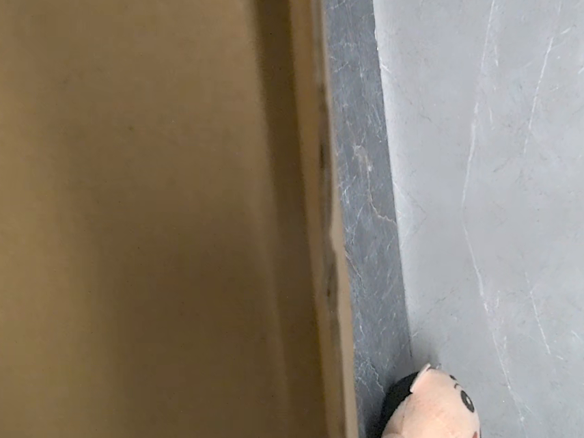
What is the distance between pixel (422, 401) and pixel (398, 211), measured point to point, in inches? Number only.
7.5
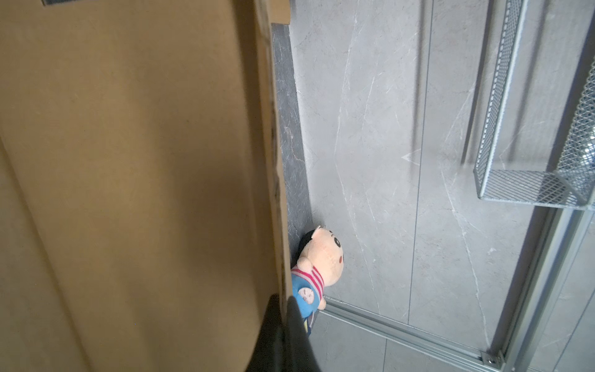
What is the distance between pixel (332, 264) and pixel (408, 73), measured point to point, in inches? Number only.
13.4
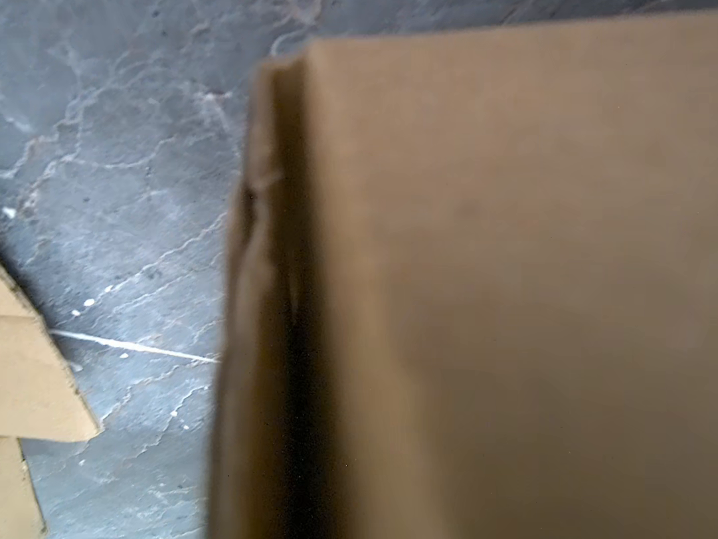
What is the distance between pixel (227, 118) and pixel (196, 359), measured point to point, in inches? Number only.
3.4
